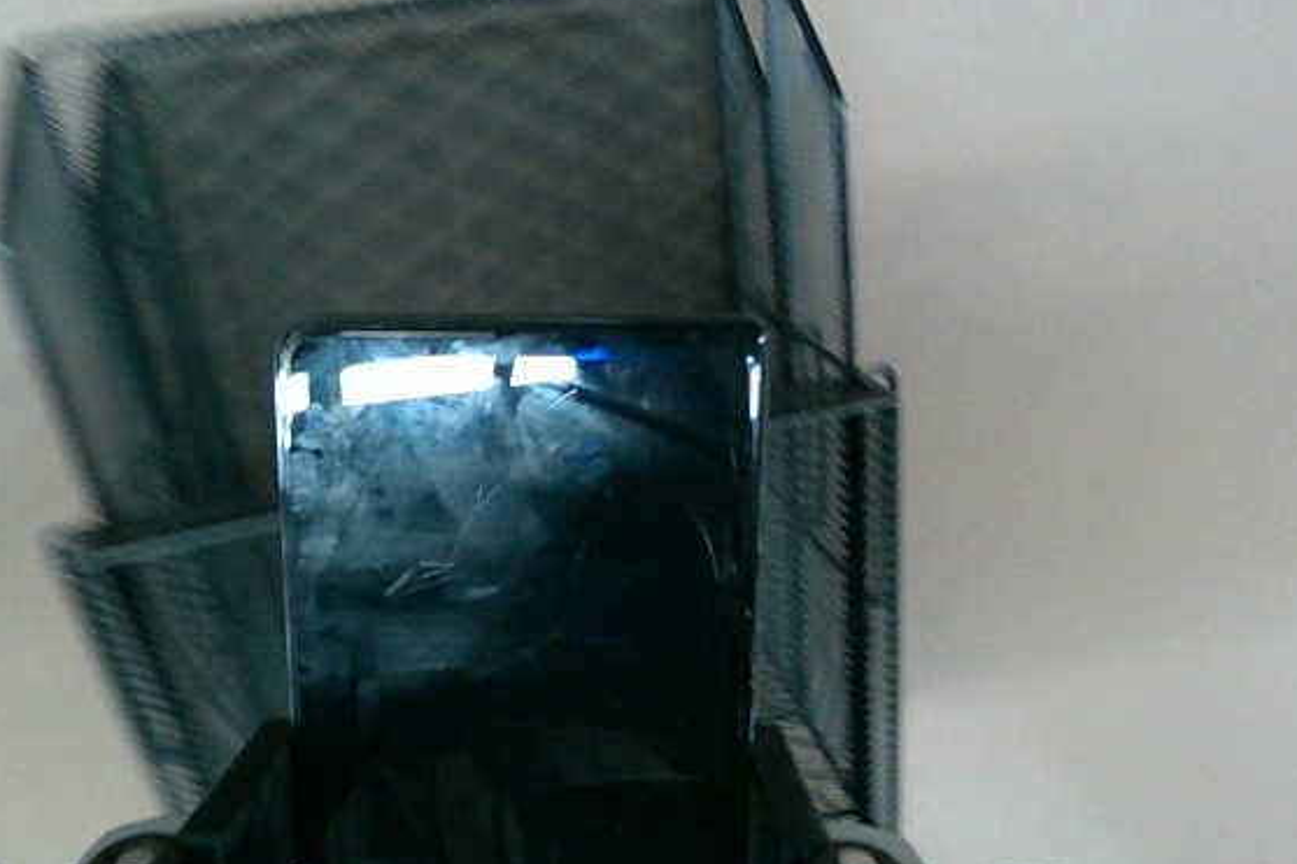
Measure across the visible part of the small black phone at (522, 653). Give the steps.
True span ≈ 7.0 cm
Edges: (292, 653), (748, 653)
Span in the image = 748 − 292 = 456 px
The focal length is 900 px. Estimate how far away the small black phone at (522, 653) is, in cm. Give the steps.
Depth = focal length × true span ÷ span in the image = 900 × 7.0 ÷ 456 = 13.8 cm
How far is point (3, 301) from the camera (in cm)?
36.3
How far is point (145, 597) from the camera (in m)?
0.280
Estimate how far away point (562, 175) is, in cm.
37.9
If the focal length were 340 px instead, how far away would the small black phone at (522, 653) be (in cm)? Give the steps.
Depth = focal length × true span ÷ span in the image = 340 × 7.0 ÷ 456 = 5.2 cm
